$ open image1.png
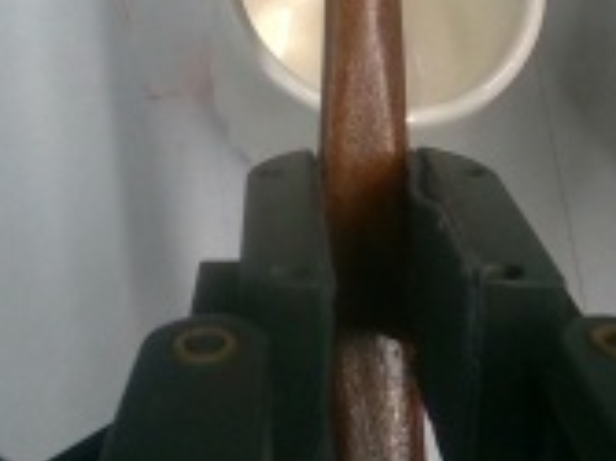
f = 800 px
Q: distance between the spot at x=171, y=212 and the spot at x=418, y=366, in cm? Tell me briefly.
My estimate is 12.3 cm.
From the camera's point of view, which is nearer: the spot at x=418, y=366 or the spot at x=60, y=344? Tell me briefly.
That's the spot at x=418, y=366.
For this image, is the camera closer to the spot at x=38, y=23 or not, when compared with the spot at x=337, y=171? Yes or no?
No.
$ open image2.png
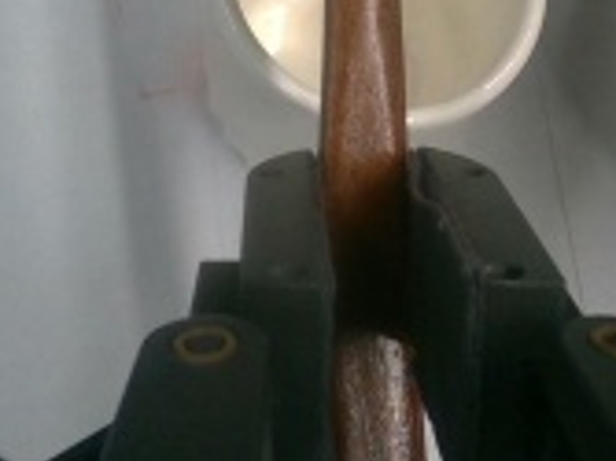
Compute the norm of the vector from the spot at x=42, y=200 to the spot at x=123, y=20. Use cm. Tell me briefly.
5.2 cm or so.
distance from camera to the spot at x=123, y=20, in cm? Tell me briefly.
20.7 cm or so.
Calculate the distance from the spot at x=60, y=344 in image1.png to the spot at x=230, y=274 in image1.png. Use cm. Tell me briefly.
About 12.3 cm.
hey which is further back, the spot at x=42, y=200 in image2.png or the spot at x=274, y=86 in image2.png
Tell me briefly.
The spot at x=42, y=200 in image2.png is deeper.
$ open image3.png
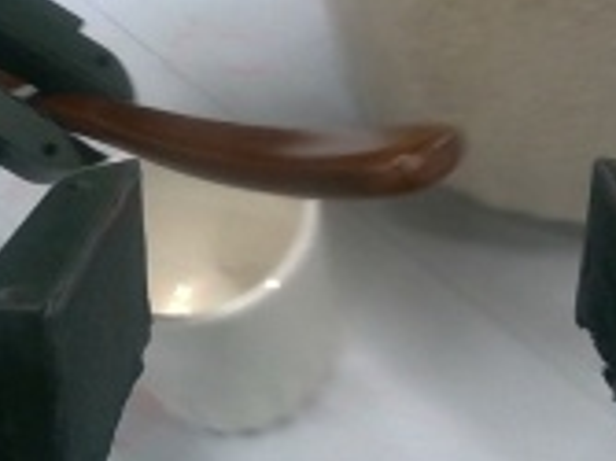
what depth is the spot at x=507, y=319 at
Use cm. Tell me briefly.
Around 24.9 cm.
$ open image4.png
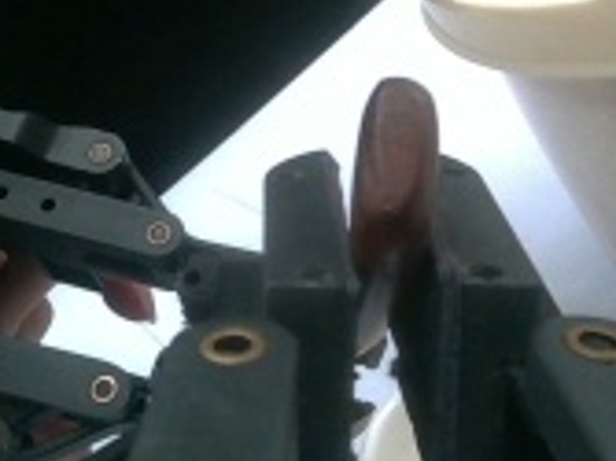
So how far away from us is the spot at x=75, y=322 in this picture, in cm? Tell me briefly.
Roughly 49.4 cm.
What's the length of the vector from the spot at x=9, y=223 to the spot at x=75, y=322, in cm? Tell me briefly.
~34.6 cm
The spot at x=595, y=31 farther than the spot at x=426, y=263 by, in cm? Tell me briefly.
It's 6.6 cm farther away.
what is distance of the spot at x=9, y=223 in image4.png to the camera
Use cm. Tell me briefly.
Somewhere near 16.3 cm.
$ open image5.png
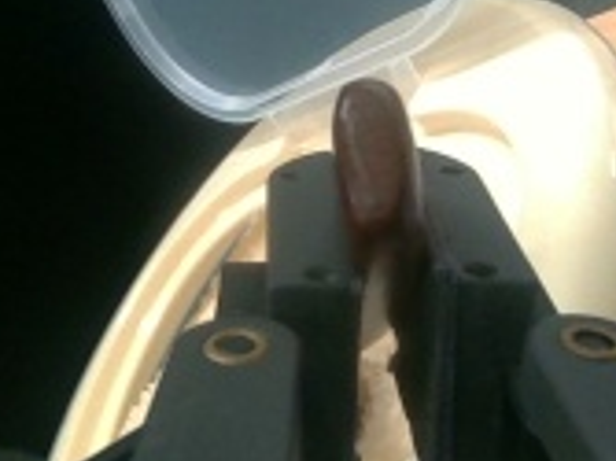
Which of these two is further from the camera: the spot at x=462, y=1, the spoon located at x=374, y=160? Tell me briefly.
The spot at x=462, y=1 sits farther back.
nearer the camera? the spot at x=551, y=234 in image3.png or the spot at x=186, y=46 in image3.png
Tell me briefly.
The spot at x=551, y=234 in image3.png, it seems.
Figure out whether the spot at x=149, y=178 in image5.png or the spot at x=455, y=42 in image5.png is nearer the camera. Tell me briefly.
The spot at x=455, y=42 in image5.png, by the look of it.
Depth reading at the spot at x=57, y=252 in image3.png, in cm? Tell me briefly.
I'd say 7.7 cm.
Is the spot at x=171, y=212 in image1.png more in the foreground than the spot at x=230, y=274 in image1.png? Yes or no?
No.
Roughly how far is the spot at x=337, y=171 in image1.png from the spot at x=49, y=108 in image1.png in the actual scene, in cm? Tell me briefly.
Around 13.2 cm.
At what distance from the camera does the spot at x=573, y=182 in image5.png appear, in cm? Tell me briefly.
14.1 cm from the camera.
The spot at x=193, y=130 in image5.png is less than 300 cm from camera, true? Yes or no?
Yes.
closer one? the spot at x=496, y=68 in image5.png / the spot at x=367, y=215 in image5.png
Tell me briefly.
The spot at x=367, y=215 in image5.png is in front.
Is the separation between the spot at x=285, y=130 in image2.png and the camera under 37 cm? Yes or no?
Yes.
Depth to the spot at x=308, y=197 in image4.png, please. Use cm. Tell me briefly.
I'd say 9.5 cm.
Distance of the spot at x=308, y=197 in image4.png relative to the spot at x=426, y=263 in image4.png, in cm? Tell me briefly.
The distance is about 1.8 cm.
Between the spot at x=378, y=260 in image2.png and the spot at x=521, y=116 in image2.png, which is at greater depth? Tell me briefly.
Farther: the spot at x=521, y=116 in image2.png
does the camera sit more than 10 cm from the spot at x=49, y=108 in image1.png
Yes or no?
Yes.
